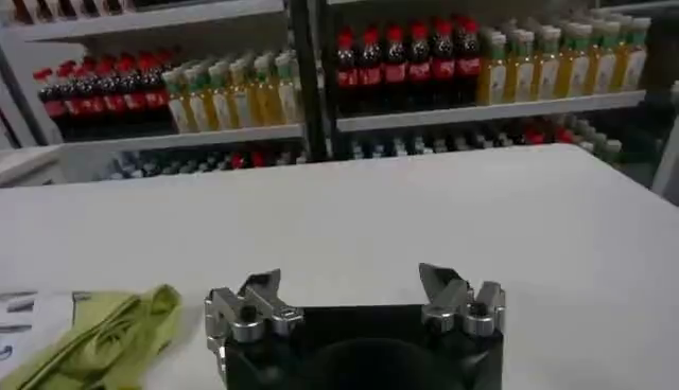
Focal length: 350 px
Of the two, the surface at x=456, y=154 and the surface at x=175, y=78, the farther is the surface at x=175, y=78.
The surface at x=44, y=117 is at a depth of 182 cm.
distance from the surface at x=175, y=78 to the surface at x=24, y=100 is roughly 129 cm
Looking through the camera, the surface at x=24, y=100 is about 178 cm away.
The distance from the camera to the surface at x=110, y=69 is 112 cm.
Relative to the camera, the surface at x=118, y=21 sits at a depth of 102 cm.
